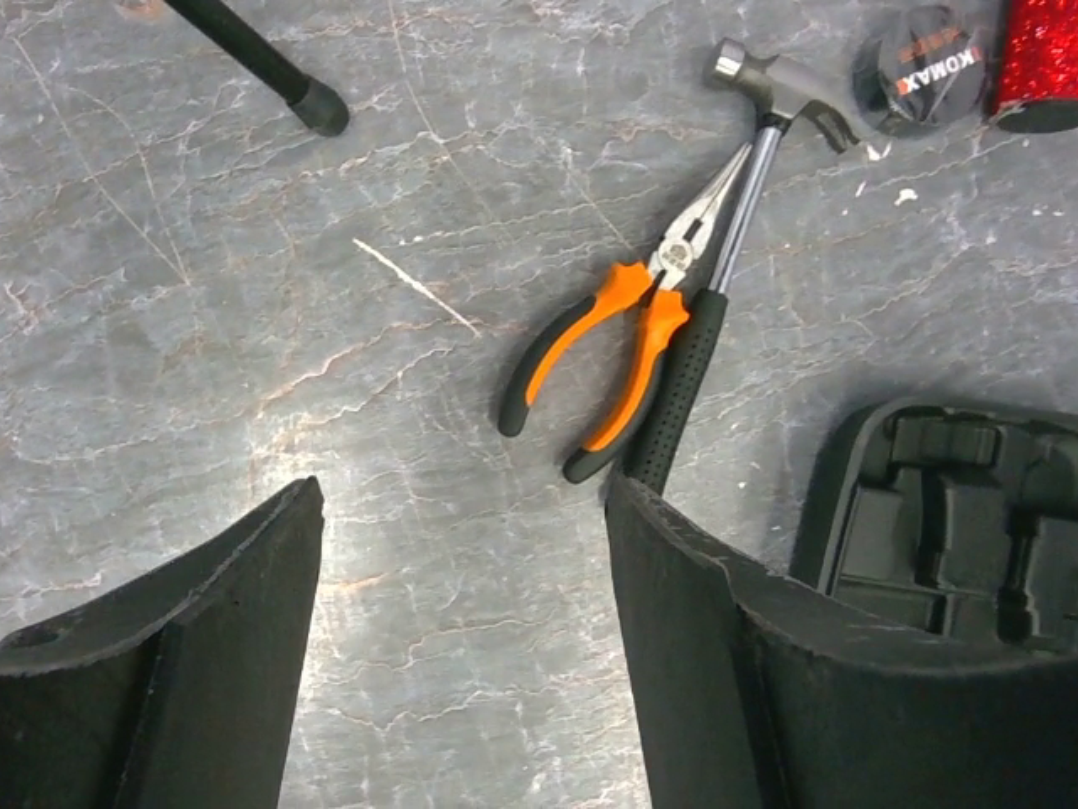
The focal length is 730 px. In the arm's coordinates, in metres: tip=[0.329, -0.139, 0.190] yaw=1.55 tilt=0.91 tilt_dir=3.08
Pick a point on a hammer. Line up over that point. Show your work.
Hammer: at (787, 91)
Going straight down, the gripper lands at: (445, 460)
Offset right in the picture ≈ 0.147 m
Offset up in the picture ≈ 0.160 m
Picture right, in the arm's axes = (cos(yaw), sin(yaw)) = (cos(1.55), sin(1.55)) = (0.021, 1.000)
Picture up, in the arm's axes = (-sin(yaw), cos(yaw)) = (-1.000, 0.021)
Move = offset right × picture right + offset up × picture up = 0.147 × (0.021, 1.000) + 0.160 × (-1.000, 0.021) = (-0.157, 0.150) m
Goal = tip + move = (0.329, -0.139) + (-0.157, 0.150) = (0.172, 0.011) m
Distance to move = √((-0.157)² + 0.150²) = 0.217 m
Lined up before moving (within 0.02 m)? 0.217 ≥ 0.02, so no
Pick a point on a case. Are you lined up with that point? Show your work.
Case: at (991, 513)
Going straight down, the gripper lands at: (445, 460)
Offset right in the picture ≈ 0.236 m
Offset up in the picture ≈ -0.022 m
Picture right, in the arm's axes = (cos(yaw), sin(yaw)) = (cos(1.55), sin(1.55)) = (0.021, 1.000)
Picture up, in the arm's axes = (-sin(yaw), cos(yaw)) = (-1.000, 0.021)
Move = offset right × picture right + offset up × picture up = 0.236 × (0.021, 1.000) + (-0.022) × (-1.000, 0.021) = (0.027, 0.236) m
Goal = tip + move = (0.329, -0.139) + (0.027, 0.236) = (0.356, 0.097) m
Distance to move = √(0.027² + 0.236²) = 0.238 m
Lined up (within 0.02 m)? 0.238 ≥ 0.02, so no
